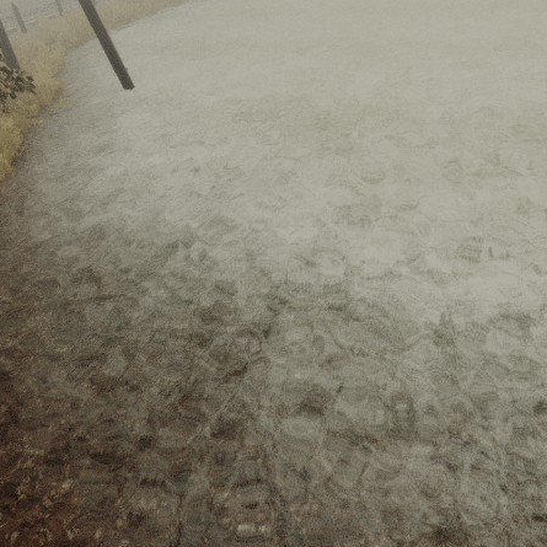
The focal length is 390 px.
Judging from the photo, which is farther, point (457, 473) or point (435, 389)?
point (435, 389)

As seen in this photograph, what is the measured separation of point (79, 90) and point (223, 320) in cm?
914

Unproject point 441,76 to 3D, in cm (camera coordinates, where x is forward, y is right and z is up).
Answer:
(942, 400, 472)

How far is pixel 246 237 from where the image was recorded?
513cm

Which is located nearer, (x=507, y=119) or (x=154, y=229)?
(x=154, y=229)

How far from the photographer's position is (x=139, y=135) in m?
7.67

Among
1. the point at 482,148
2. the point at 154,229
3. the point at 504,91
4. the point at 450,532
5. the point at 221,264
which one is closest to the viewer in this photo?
the point at 450,532

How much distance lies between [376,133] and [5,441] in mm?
7090

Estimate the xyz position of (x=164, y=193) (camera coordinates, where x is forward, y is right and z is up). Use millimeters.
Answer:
(6023, -1725, 1261)

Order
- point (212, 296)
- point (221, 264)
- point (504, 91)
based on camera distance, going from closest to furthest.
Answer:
point (212, 296) < point (221, 264) < point (504, 91)

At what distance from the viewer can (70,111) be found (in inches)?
347

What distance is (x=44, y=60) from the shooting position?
1106 centimetres

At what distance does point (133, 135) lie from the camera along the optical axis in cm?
768

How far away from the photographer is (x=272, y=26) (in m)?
14.4

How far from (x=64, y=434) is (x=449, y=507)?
2.97 m

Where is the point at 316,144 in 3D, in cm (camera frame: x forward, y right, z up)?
(710, 76, 236)

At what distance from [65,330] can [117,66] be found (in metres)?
7.92

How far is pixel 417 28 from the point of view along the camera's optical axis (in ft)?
42.1

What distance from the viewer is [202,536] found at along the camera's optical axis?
272cm

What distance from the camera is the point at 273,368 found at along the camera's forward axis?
3.67m

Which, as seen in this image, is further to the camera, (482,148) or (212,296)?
(482,148)

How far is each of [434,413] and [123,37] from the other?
1662cm

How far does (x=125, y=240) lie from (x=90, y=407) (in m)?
2.41
